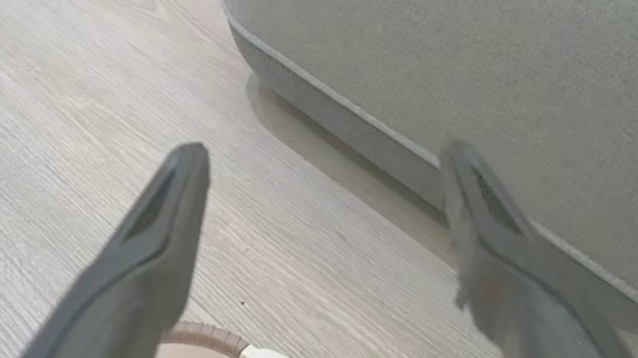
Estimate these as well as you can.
Operator: Depth to the spot at pixel (342, 159), please. Use mm. Digits only.
Robot: 679
Operator: Which sits further from the lens, the spot at pixel (420, 226) or the spot at pixel (601, 192)?
Robot: spot at pixel (420, 226)
Operator: Give me the range from the camera to the spot at pixel (610, 169). Use mm. Digits only.
Robot: 428
